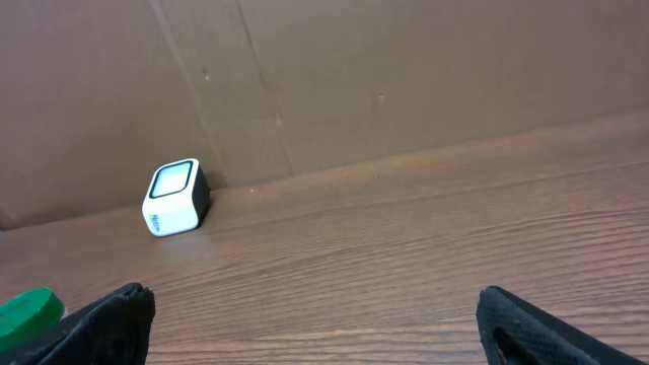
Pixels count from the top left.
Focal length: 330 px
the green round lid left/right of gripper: left
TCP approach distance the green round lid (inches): 6.2
